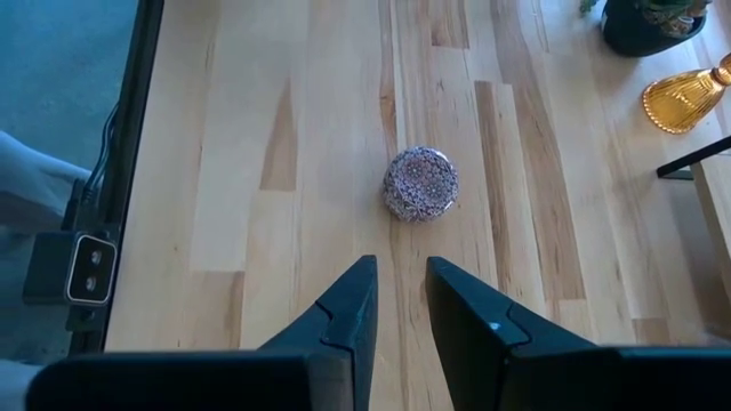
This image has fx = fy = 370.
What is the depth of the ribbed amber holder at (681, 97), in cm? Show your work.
Actual size ≈ 5.4 cm
Opposite edges: (684, 73), (701, 118)
Size in the image = √((701 - 684)² + (118 - 73)²) = 48 px
Distance = focal length × actual size / size in the image = 370 × 5.4 / 48 = 41.6 cm
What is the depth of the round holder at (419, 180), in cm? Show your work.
Actual size ≈ 6.4 cm
Opposite edges: (420, 146), (420, 220)
Size in the image = 220 - 146 = 74 px
Distance = focal length × actual size / size in the image = 370 × 6.4 / 74 = 32.0 cm
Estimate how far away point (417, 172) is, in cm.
31.0
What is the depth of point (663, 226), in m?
0.385
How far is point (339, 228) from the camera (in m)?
0.326
